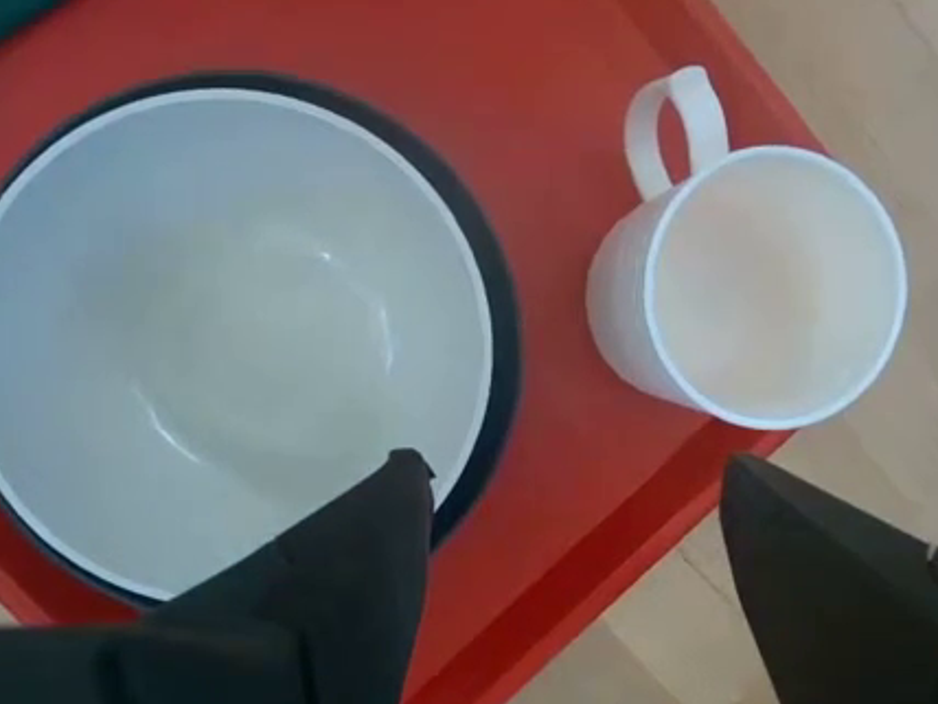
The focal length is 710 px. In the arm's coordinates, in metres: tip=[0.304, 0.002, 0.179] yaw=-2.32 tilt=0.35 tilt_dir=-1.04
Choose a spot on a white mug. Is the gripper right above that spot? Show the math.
White mug: pixel (770, 281)
Spot straight below the gripper: (495, 409)
Error right in the image ≈ 0.096 m
Error up in the image ≈ 0.045 m
Image right, in the arm's axes = (cos(yaw), sin(yaw)) = (cos(-2.32), sin(-2.32)) = (-0.681, -0.732)
Image up, in the arm's axes = (-sin(yaw), cos(yaw)) = (0.732, -0.681)
Move = error right × image right + error up × image up = 0.096 × (-0.681, -0.732) + 0.045 × (0.732, -0.681) = (-0.032, -0.101) m
New position = tip + move = (0.304, 0.002) + (-0.032, -0.101) = (0.272, -0.099) m
Distance to move = √((-0.032)² + (-0.101)²) = 0.106 m
Lined up (within 0.02 m)? 0.106 ≥ 0.02, so no
